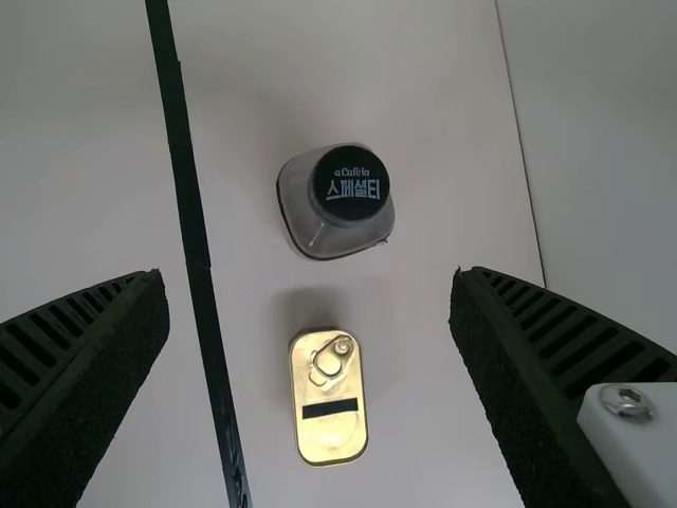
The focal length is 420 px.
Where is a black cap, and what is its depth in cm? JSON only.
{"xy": [349, 180], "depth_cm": 20.3}
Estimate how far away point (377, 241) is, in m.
0.250
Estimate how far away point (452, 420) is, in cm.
37.6
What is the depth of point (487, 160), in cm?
39.2
